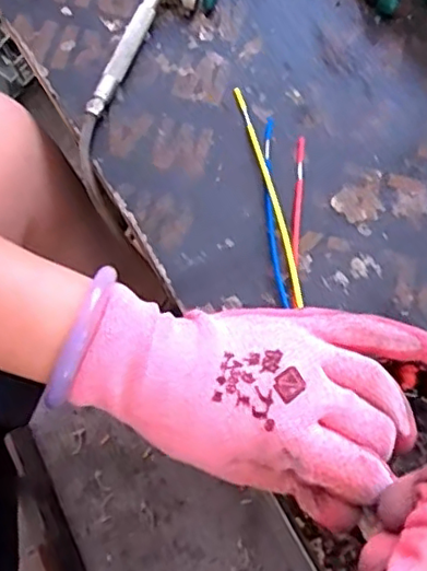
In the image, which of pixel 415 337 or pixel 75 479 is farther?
pixel 75 479

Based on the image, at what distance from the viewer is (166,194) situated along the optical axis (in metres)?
0.365

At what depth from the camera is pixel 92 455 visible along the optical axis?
906mm

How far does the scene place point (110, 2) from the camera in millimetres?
385

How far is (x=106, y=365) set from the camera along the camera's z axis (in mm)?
294

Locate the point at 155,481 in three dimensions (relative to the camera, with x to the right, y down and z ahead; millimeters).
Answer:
(-77, 249, 894)

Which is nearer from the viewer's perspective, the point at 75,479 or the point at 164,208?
the point at 164,208

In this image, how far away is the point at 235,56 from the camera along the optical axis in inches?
14.98

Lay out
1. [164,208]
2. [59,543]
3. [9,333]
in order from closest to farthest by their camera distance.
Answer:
[9,333]
[164,208]
[59,543]

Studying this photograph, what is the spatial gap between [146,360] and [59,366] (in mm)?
39

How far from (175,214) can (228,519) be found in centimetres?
60.5

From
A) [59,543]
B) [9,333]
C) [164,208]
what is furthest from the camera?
[59,543]

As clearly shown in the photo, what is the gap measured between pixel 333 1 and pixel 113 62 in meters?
0.149

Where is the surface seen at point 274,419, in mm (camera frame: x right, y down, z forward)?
(25, 54, 280)

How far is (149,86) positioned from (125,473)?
635mm

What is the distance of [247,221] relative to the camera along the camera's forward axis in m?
0.364

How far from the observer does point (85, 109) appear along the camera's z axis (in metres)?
0.361

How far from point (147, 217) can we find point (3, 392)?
0.141 meters

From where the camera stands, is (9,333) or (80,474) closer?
(9,333)

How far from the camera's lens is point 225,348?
11.85 inches

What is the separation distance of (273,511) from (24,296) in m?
0.646

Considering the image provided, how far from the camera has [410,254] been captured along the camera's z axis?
14.24 inches

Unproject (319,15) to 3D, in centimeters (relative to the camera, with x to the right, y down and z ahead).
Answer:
(6.8, -17.3, 39.0)
